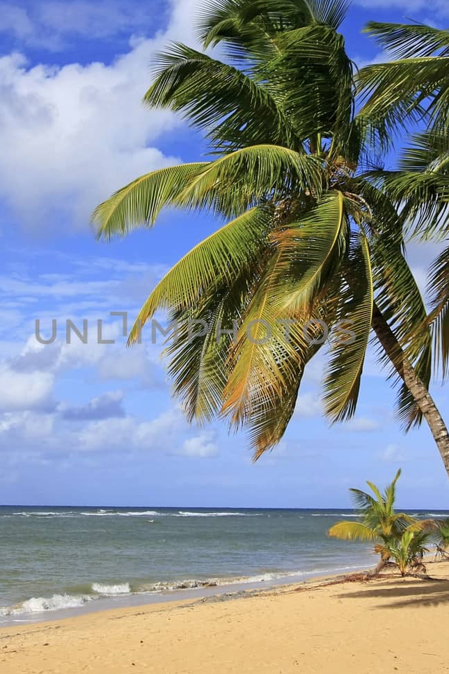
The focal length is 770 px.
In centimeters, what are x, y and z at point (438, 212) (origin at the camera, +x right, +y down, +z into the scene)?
(242, -141, 889)

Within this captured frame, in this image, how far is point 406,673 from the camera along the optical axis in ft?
23.1

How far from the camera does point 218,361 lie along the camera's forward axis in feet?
31.6

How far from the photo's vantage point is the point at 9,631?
12758 mm

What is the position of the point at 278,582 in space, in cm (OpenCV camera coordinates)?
(137, 632, 2012)

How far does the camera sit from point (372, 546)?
42666 mm

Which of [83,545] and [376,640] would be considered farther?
[83,545]

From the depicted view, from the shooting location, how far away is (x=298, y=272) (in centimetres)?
825

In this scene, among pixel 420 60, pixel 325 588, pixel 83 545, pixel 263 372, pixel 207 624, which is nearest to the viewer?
pixel 420 60

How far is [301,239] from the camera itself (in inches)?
326

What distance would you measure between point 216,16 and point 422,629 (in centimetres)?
775

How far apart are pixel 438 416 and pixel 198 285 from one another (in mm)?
3092

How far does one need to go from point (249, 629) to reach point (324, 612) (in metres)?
1.54

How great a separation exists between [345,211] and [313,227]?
700 mm

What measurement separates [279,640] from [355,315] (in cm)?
382

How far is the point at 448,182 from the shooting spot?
28.1 ft

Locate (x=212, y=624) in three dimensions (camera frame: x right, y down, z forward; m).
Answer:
(-0.17, 3.94, 10.68)

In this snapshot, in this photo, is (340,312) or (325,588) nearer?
(340,312)

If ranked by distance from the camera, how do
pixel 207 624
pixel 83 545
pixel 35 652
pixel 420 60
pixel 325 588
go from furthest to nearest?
pixel 83 545 → pixel 325 588 → pixel 207 624 → pixel 35 652 → pixel 420 60

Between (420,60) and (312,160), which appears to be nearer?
(420,60)

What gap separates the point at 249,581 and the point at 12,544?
19.1m

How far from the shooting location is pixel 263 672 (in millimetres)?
7274

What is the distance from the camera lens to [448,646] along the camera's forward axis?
8.08 meters
